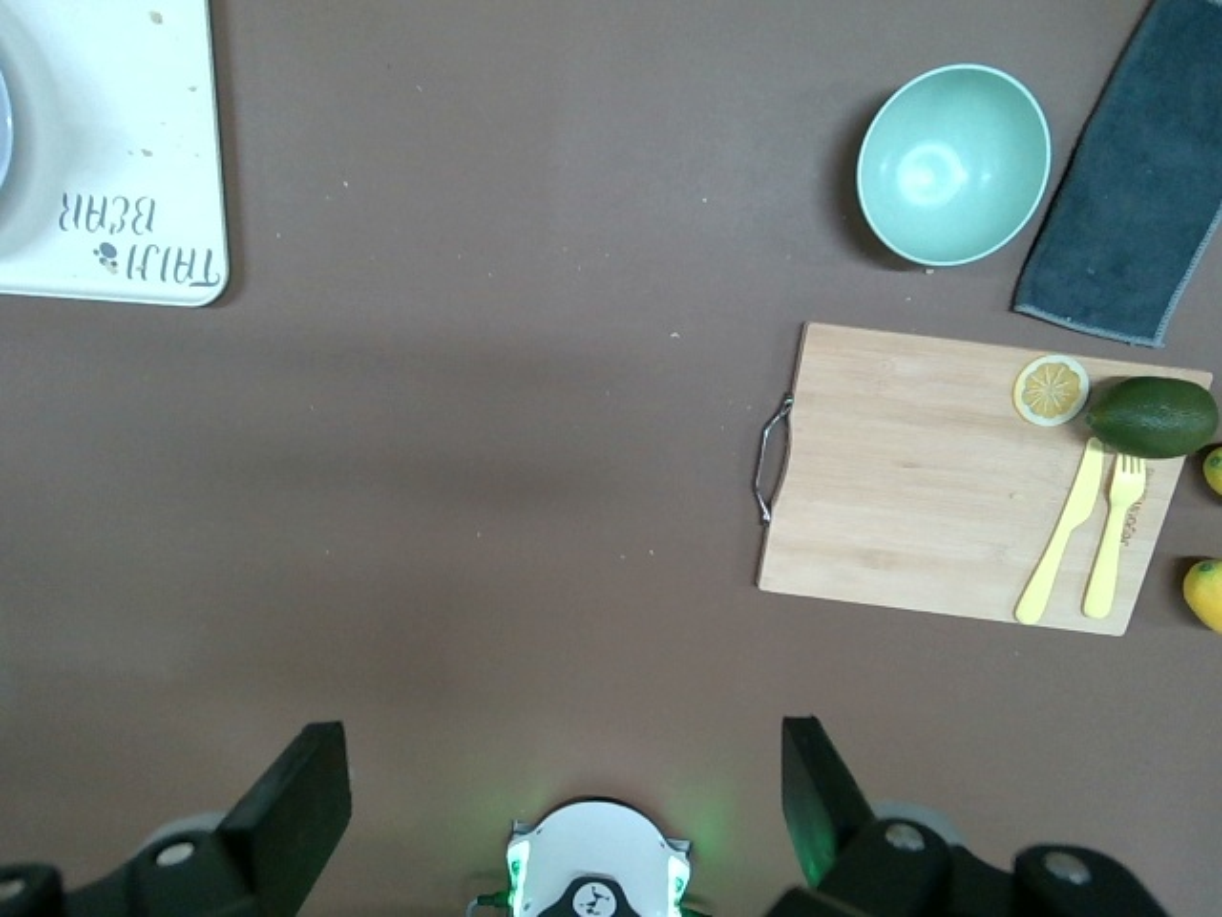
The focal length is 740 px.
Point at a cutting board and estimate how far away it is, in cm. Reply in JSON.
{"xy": [919, 497], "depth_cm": 62.9}
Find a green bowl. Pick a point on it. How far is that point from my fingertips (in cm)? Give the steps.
Where the fingertips would meet: at (566, 730), depth: about 16.4 cm
Green bowl: at (957, 151), depth: about 55.3 cm
Forward = object depth - fingertip depth = 55.3 - 16.4 = 38.9 cm
Right of the fingertips: about 26.9 cm
Down from the fingertips: about -29.3 cm
Total distance = sqrt(forward^2 + right^2 + down^2) = sqrt(38.9^2 + 26.9^2 + (-29.3)^2) = 55.6 cm
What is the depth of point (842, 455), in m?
0.62
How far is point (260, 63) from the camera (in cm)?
57.5
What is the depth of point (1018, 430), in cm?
60.7
